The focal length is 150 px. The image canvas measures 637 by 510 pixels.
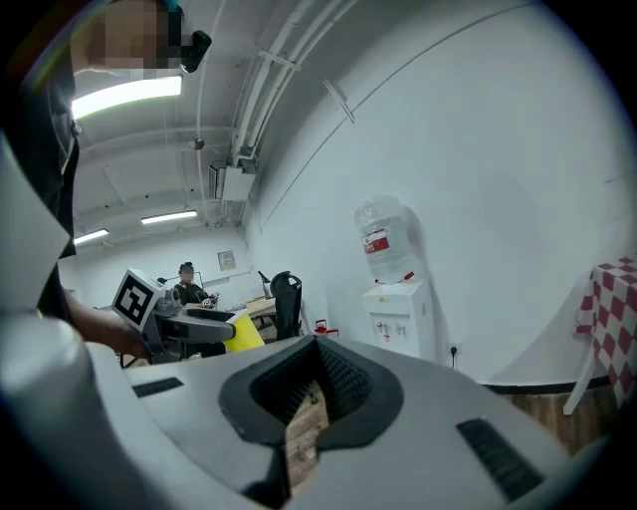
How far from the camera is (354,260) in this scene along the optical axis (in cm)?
115.7

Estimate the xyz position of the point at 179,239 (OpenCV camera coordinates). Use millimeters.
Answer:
(-3457, -428, 2965)

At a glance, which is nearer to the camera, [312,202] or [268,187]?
[312,202]

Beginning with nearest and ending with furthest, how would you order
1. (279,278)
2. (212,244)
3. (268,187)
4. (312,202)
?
(279,278), (312,202), (268,187), (212,244)

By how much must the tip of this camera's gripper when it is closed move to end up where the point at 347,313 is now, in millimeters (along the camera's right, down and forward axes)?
(280, 467, 1212)

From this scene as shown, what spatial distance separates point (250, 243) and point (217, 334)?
366.8 centimetres

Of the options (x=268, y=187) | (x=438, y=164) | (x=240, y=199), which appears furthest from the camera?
(x=240, y=199)

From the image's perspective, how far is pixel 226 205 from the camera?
2961 mm

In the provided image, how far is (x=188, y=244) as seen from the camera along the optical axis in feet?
10.09

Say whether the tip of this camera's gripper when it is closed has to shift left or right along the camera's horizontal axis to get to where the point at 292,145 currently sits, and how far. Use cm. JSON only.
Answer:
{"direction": "left", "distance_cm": 29.1}

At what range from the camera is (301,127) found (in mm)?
1303

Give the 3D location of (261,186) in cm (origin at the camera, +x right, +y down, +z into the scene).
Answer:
(-96.3, -118.5, 232.9)

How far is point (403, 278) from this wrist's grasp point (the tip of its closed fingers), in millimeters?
741

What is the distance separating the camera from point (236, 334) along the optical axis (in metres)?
0.20

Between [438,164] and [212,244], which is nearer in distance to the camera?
[438,164]

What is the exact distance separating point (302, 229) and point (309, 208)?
26.5cm

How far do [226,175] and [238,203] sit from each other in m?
1.28

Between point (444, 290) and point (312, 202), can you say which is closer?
point (444, 290)

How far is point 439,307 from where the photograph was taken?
700 mm

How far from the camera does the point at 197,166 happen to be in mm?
1914

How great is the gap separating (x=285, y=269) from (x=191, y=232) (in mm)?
3010

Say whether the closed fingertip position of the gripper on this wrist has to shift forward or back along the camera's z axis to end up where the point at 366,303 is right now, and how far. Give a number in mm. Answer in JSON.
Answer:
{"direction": "forward", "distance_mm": 673}

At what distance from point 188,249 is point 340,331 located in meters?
3.93

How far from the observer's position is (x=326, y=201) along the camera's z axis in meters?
1.28

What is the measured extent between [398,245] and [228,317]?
0.73m

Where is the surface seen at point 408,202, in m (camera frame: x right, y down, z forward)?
(0.514, -0.307, 0.754)

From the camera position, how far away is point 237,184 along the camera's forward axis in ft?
7.30
